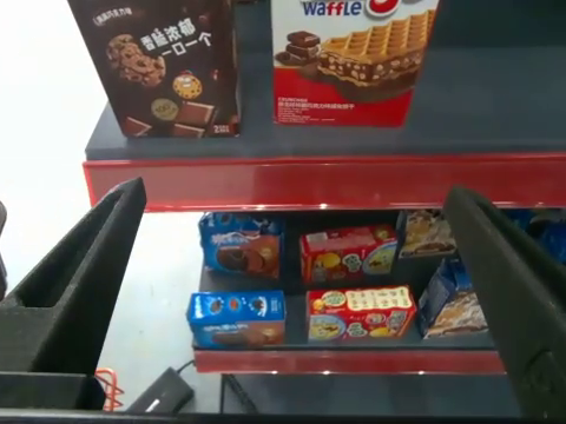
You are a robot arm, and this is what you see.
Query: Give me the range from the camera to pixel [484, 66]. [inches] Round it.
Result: Estimated at 13 inches.
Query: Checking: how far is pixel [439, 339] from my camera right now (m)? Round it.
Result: Looks like 0.57 metres.
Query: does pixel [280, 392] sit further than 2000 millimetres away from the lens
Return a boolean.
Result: False
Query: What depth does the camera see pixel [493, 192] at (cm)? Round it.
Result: The camera is 29 centimetres from pixel [493, 192].
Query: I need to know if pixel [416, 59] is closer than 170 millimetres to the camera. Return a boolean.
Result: False
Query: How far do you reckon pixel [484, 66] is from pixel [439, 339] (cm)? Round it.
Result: Roughly 39 centimetres.
